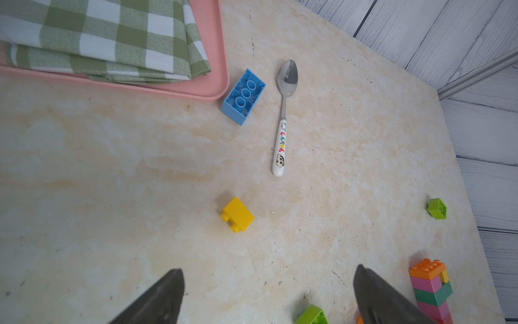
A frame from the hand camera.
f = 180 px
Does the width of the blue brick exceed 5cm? No.
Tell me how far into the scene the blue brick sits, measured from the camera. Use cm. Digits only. 22.1
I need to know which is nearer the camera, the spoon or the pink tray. pink tray
